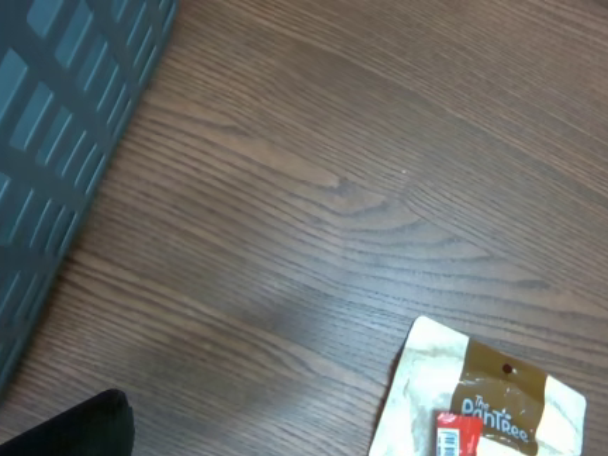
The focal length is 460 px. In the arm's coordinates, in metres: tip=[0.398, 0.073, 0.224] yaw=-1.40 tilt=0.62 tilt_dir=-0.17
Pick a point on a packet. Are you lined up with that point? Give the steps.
Packet: at (456, 377)
Where the gripper would land, going straight down: (287, 342)
Offset right in the image ~ 0.117 m
Offset up in the image ~ -0.025 m
Image right, in the arm's axes = (cos(yaw), sin(yaw)) = (cos(-1.40), sin(-1.40)) = (0.170, -0.985)
Image up, in the arm's axes = (-sin(yaw), cos(yaw)) = (0.985, 0.170)
Move = offset right * image right + offset up * image up = 0.117 * (0.170, -0.985) + (-0.025) * (0.985, 0.170) = (-0.005, -0.119) m
Goal = tip + move = (0.398, 0.073) + (-0.005, -0.119) = (0.393, -0.046) m
Distance to move = sqrt((-0.005)**2 + (-0.119)**2) = 0.119 m
Lined up (within 0.02 m)? 0.119 >= 0.02, so no
